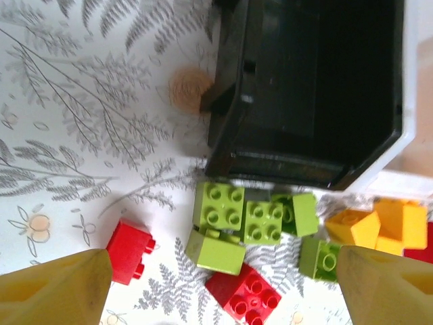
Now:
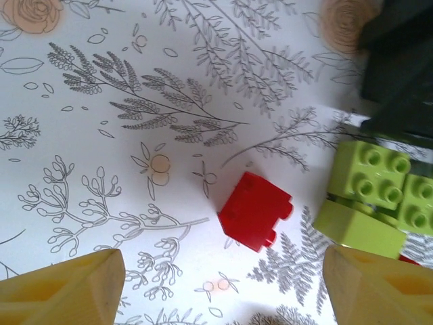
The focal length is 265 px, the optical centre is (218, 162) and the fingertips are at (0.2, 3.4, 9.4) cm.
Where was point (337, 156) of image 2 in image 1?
[196, 194]
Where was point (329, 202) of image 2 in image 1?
[193, 232]
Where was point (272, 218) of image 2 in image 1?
[138, 254]
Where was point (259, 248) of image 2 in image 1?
[129, 282]
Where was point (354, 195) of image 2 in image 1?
[206, 224]
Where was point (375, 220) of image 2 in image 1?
[220, 241]
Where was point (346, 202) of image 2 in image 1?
[203, 230]
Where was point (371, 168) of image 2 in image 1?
[215, 202]
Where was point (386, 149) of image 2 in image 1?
[226, 186]
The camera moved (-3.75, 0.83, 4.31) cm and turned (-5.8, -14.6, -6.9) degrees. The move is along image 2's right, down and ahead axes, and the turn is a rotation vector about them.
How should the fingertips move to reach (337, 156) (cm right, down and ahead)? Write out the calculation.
Same point in image 1: (196, 194)
Lens distortion: small
Without the rotation = (196, 194) rotated by (5.8, 14.6, 6.9) degrees = (262, 168)
Shift in x = 262 − 337 = -75 px
Pixels from centre = 262 − 218 = 44 px
Depth = (focal length × move right − pixels from centre × move ahead) ÷ shift = (265 × (-3.75) − 44 × 4.31) ÷ (-75) = (-993.75 − 189.64) ÷ (-75) = -1183.39 ÷ (-75) = 15.8 cm
Right of the camera = (x − centre x) × depth ÷ focal length = (337 − 218) × 15.8 ÷ 265 = 7.1 cm
Down from the camera = (y − centre y) × depth ÷ focal length = (156 − 162) × 15.8 ÷ 265 = -0.4 cm
From the fingertips = (right, down, depth) − fingertips = (7.1, -0.4, 15.8) − (0.2, 3.4, 9.4) = (6.9, -3.8, 6.4) cm
Between the fingers? no
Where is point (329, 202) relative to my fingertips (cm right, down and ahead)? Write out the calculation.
Same point in image 1: (193, 232)
Lens distortion: small
Without the rotation = (193, 232) rotated by (5.8, 14.6, 6.9) degrees = (254, 205)
Shift in x = 254 − 329 = -75 px
Pixels from centre = 254 − 218 = 36 px
Depth = (focal length × move right − pixels from centre × move ahead) ÷ shift = (265 × (-3.75) − 36 × 4.31) ÷ (-75) = (-993.75 − 155.16) ÷ (-75) = -1148.91 ÷ (-75) = 15.3 cm
Right of the camera = (x − centre x) × depth ÷ focal length = (329 − 218) × 15.3 ÷ 265 = 6.4 cm
Down from the camera = (y − centre y) × depth ÷ focal length = (202 − 162) × 15.3 ÷ 265 = 2.3 cm
From the fingertips = (right, down, depth) − fingertips = (6.4, 2.3, 15.3) − (0.2, 3.4, 9.4) = (6.2, -1.1, 5.9) cm
Between the fingers? no
